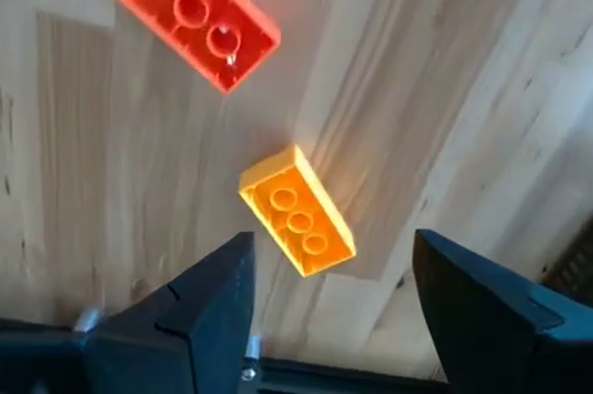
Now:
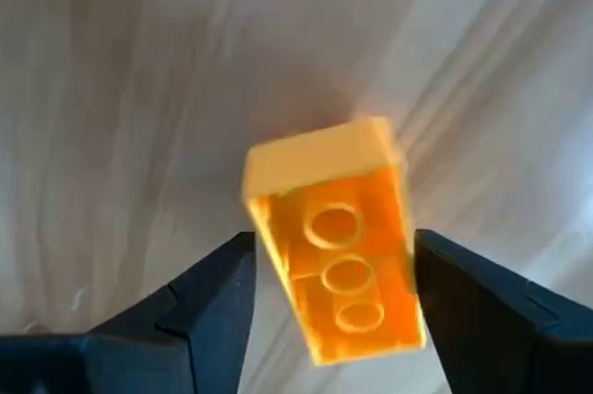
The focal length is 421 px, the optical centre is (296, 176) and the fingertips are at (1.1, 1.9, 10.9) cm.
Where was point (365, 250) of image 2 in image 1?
[302, 207]
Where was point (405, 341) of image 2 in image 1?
[345, 256]
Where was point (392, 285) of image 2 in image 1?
[321, 221]
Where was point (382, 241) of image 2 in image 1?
[308, 201]
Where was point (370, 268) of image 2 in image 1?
[309, 216]
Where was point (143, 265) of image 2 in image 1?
[196, 237]
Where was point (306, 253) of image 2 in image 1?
[276, 215]
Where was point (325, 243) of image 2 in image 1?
[282, 208]
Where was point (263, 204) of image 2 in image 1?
[248, 192]
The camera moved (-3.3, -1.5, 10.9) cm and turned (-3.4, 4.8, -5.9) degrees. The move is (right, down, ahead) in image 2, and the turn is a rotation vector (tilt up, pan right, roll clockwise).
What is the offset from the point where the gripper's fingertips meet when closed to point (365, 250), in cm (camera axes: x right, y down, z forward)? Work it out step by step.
Match in image 1: (302, 207)
Lens distortion: small
With the camera's turn undone = (302, 207) rotated by (3.4, -4.8, 5.9) degrees = (265, 181)
Disparity in x = 265 - 365 = -100 px
Pixels from centre = 265 - 296 = -31 px
Depth = (focal length × move right - pixels from centre × move ahead) / disparity = (421 × (-3.3) - (-31) × 10.9) / (-100) = (-1389.3 - (-337.9)) / (-100) = -1051.4 / (-100) = 10.5 cm
Right of the camera = (x - centre x) × depth / focal length = (365 - 296) × 10.5 / 421 = 1.7 cm
Down from the camera = (y - centre y) × depth / focal length = (250 - 176) × 10.5 / 421 = 1.8 cm
Offset = (right, down, depth) - fingertips = (1.7, 1.8, 10.5) - (1.1, 1.9, 10.9) = (0.6, -0.1, -0.4) cm
If I closed now, would that point be between the fingertips? yes
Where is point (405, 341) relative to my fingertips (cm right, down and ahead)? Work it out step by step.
Match in image 1: (345, 256)
Lens distortion: small
With the camera's turn undone = (345, 256) rotated by (3.4, -4.8, 5.9) degrees = (302, 233)
Disparity in y = 233 - 341 = -108 px
Pixels from centre = 233 - 176 = 57 px
Depth = (focal length × move down - pixels from centre × move ahead) / disparity = (421 × (-1.5) - 57 × 10.9) / (-108) = (-631.5 - 621.3) / (-108) = -1252.8 / (-108) = 11.6 cm
Right of the camera = (x - centre x) × depth / focal length = (405 - 296) × 11.6 / 421 = 3.0 cm
Down from the camera = (y - centre y) × depth / focal length = (341 - 176) × 11.6 / 421 = 4.5 cm
Offset = (right, down, depth) - fingertips = (3.0, 4.5, 11.6) - (1.1, 1.9, 10.9) = (1.9, 2.6, 0.7) cm
If I closed now, would that point be between the fingertips? no
